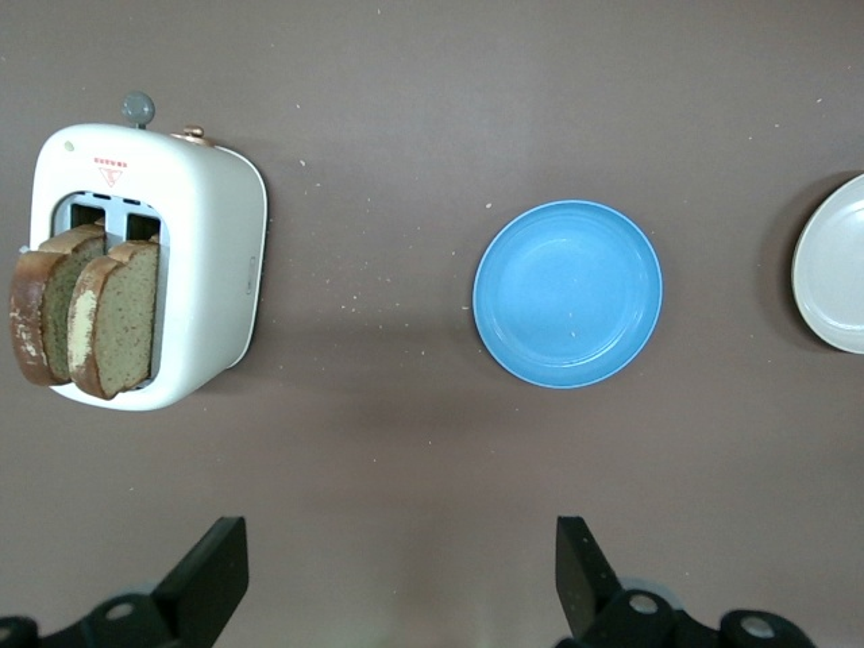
To be level with the blue plate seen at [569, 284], the gripper must still advance 405mm.
The slice seen at [46, 270] appears at a camera distance of 339mm.
The tool-frame vertical offset from the gripper line to the slice seen at [46, 270] comes out to 85mm up.
In the photo, the blue plate is found to the right of the gripper.
For the fingers to point right at the blue plate, the wrist-cam view says move up.
